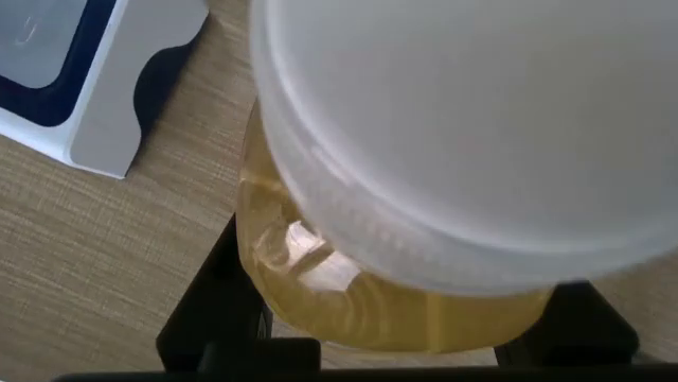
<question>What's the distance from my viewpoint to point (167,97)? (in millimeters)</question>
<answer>173</answer>
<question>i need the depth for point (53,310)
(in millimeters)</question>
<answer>169</answer>
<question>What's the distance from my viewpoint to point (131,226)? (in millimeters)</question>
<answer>170</answer>
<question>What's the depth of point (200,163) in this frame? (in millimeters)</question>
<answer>173</answer>
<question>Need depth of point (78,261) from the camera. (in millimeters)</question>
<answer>169</answer>
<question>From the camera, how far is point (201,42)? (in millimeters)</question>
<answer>175</answer>
